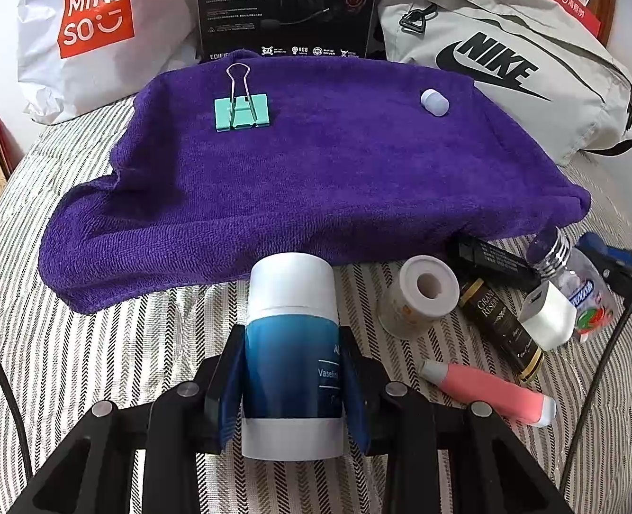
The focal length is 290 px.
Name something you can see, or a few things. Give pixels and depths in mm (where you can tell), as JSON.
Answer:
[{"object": "teal binder clip", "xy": [241, 111], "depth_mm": 198}, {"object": "pink tube", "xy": [484, 391], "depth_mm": 106}, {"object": "dark tube", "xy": [499, 325], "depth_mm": 127}, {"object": "blue-and-white Vaseline bottle", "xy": [290, 311], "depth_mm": 96}, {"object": "white charger", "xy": [549, 313]}, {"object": "white Miniso bag", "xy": [92, 20]}]

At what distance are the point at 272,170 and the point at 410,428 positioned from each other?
16.1 centimetres

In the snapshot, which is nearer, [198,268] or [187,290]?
[198,268]

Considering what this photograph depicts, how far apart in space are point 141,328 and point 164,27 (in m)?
0.306

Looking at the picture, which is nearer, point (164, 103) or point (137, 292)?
point (137, 292)

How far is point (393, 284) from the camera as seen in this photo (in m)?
0.120

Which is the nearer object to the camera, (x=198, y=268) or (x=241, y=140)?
(x=198, y=268)

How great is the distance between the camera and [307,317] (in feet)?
0.314

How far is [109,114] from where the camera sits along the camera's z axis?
0.232m

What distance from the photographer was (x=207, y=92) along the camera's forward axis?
0.215 m

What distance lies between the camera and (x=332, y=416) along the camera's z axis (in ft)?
0.275

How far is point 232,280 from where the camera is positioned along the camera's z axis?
13.2cm

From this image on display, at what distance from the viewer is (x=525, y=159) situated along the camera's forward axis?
8.11 inches

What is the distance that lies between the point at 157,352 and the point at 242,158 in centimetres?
13.3

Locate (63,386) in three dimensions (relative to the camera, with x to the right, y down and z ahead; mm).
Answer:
(-125, 66, 94)

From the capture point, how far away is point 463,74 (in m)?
0.263

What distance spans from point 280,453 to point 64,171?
272mm

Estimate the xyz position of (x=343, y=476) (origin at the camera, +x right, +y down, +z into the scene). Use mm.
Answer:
(13, 88, 93)
